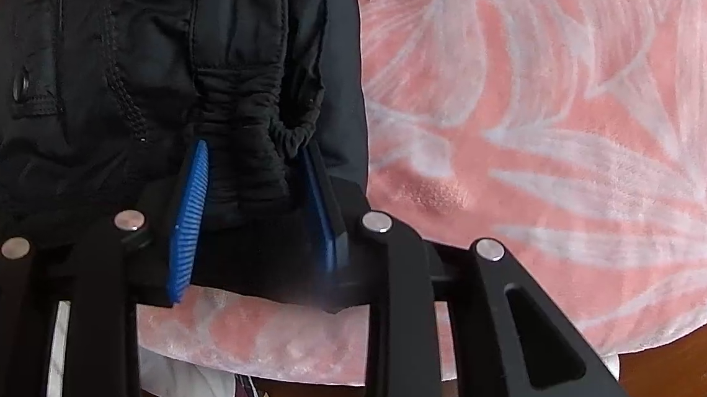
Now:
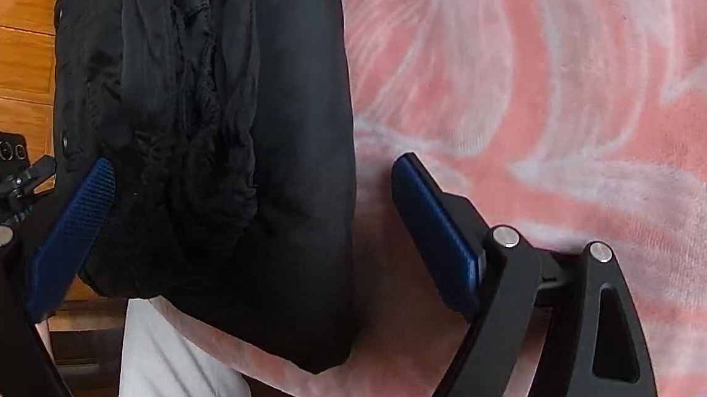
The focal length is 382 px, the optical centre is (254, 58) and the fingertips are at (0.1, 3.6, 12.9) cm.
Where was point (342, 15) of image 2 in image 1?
[359, 10]
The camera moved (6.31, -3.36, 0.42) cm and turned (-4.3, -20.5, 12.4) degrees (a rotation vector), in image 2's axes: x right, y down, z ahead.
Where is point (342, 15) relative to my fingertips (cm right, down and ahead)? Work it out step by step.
Match in image 1: (359, 10)
Lens distortion: small
Without the rotation = (359, 10) rotated by (4.3, 20.5, -12.4) degrees = (512, -74)
Parallax in x = 512 - 342 = 170 px
Pixels from centre = 512 - 254 = 258 px
Depth = (focal length * move right - pixels from centre * move ahead) / parallax = (382 * 6.31 - 258 * 0.42) / 170 = (2410.42 - 108.36) / 170 = 2302.06 / 170 = 13.5 cm
Right of the camera = (x - centre x) * depth / focal length = (342 - 254) * 13.5 / 382 = 3.1 cm
Down from the camera = (y - centre y) * depth / focal length = (15 - 58) * 13.5 / 382 = -1.5 cm
From the fingertips = (right, down, depth) - fingertips = (3.1, -1.5, 13.5) - (0.1, 3.6, 12.9) = (3.0, -5.1, 0.6) cm
Would the fingertips close on that exact spot? no
